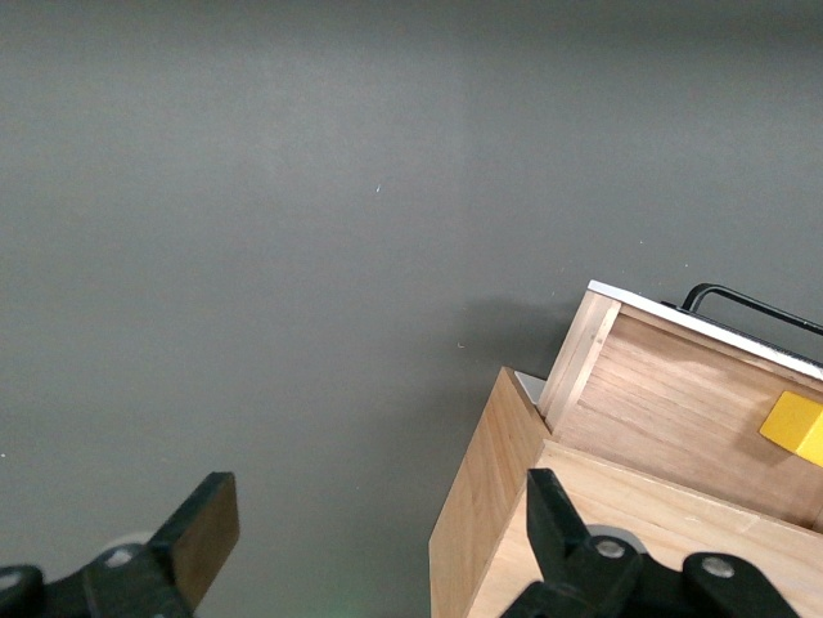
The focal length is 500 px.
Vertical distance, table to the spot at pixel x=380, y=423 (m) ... 0.000
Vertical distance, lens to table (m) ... 0.576
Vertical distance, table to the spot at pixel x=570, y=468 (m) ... 0.213
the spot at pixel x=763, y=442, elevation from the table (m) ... 0.136
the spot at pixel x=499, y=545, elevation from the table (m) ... 0.210
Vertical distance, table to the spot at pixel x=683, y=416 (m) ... 0.136
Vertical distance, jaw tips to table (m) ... 0.429
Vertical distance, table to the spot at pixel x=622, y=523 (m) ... 0.213
